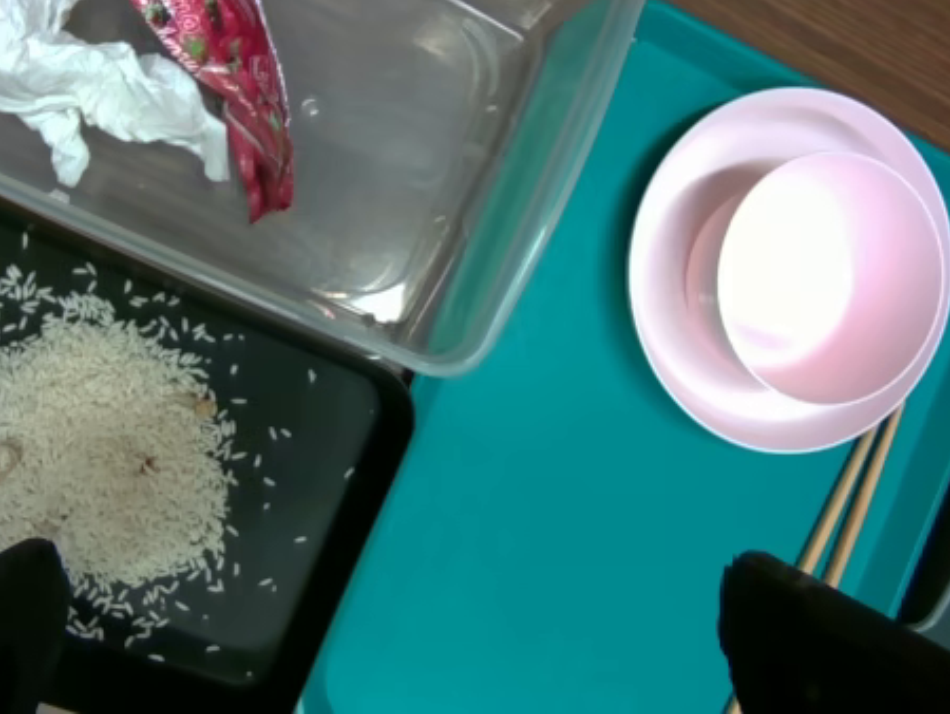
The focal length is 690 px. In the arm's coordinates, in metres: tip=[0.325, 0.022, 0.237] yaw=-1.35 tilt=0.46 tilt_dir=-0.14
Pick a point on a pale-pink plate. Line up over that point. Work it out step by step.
Pale-pink plate: at (786, 123)
Spot straight below the gripper: (308, 389)
Gap right in the image ≈ 0.243 m
Gap up in the image ≈ 0.136 m
Image right, in the arm's axes = (cos(yaw), sin(yaw)) = (cos(-1.35), sin(-1.35)) = (0.219, -0.976)
Image up, in the arm's axes = (-sin(yaw), cos(yaw)) = (0.976, 0.219)
Move = gap right · image right + gap up · image up = 0.243 · (0.219, -0.976) + 0.136 · (0.976, 0.219) = (0.186, -0.207) m
Goal = tip + move = (0.325, 0.022) + (0.186, -0.207) = (0.511, -0.185) m
Distance to move = √(0.186² + (-0.207)²) = 0.278 m
Lined up before the move (within 0.02 m)? 0.278 ≥ 0.02, so no
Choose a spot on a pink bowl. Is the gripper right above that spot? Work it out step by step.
Pink bowl: at (832, 250)
Spot straight below the gripper: (308, 389)
Gap right in the image ≈ 0.274 m
Gap up in the image ≈ 0.072 m
Image right, in the arm's axes = (cos(yaw), sin(yaw)) = (cos(-1.35), sin(-1.35)) = (0.219, -0.976)
Image up, in the arm's axes = (-sin(yaw), cos(yaw)) = (0.976, 0.219)
Move = gap right · image right + gap up · image up = 0.274 · (0.219, -0.976) + 0.072 · (0.976, 0.219) = (0.130, -0.252) m
Goal = tip + move = (0.325, 0.022) + (0.130, -0.252) = (0.455, -0.230) m
Distance to move = √(0.130² + (-0.252)²) = 0.284 m
Lined up (within 0.02 m)? 0.284 ≥ 0.02, so no
